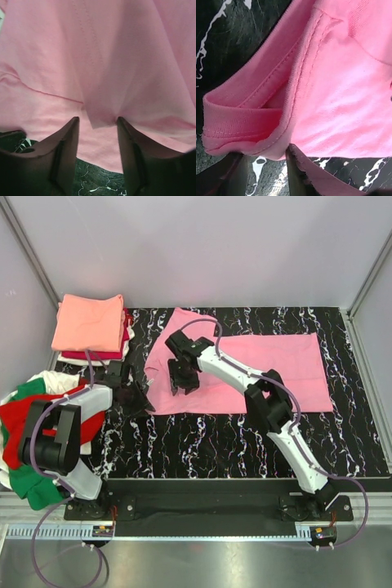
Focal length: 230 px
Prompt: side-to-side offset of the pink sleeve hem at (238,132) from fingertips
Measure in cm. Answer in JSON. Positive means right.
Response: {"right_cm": -1.5}

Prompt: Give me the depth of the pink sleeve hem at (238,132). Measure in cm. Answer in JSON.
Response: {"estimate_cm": 12.7}

